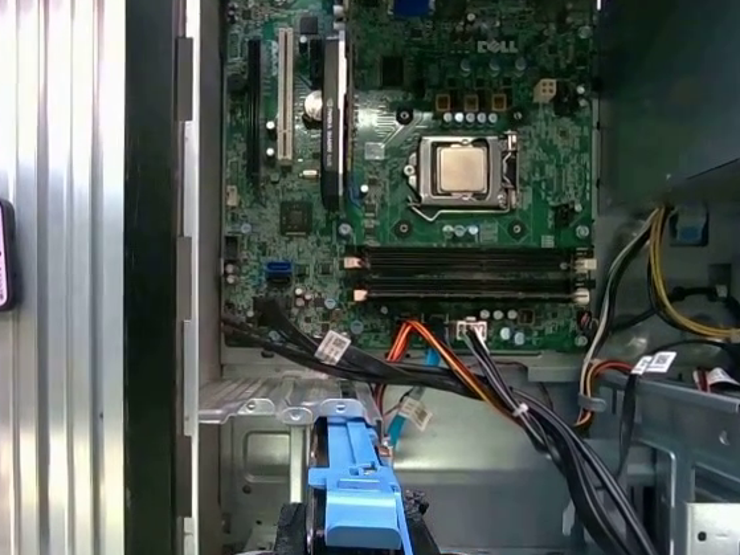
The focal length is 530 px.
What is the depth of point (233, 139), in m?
0.349
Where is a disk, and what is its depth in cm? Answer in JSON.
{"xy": [358, 482], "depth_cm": 13.8}
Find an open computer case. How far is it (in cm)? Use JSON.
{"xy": [154, 264], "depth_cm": 19.4}
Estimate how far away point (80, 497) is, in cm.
37.3
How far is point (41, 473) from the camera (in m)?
0.374
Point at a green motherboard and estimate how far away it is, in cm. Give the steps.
Location: (412, 224)
Edges: (225, 176), (592, 176)
Size in pixels = 592 - 225 = 367 px
Actual size ≈ 24.3 cm
Depth = focal length * actual size / size in pixels = 530 * 24.3 / 367 = 35.1 cm
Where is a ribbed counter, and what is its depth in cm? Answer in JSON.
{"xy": [56, 398], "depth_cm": 37.2}
